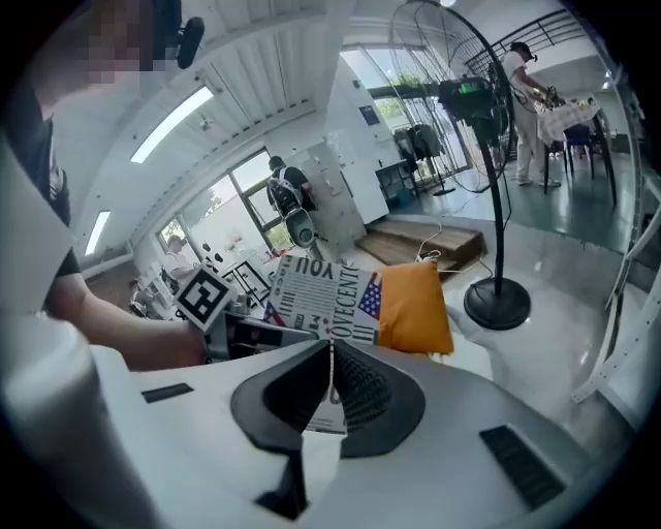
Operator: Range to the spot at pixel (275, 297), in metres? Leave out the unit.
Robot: 0.21
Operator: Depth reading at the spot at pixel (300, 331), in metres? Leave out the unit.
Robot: 0.18
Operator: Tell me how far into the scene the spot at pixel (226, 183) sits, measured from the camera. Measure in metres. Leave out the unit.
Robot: 2.84
